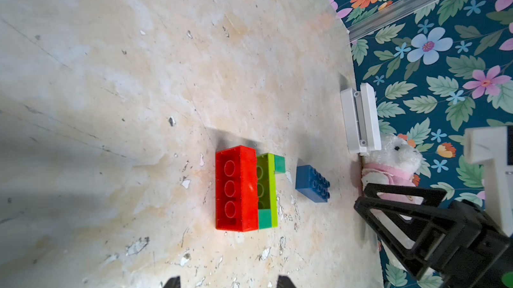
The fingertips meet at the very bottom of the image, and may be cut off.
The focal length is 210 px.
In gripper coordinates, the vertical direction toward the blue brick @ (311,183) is down.
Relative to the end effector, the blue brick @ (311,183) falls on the right.
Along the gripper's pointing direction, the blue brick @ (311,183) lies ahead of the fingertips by 17.9cm.
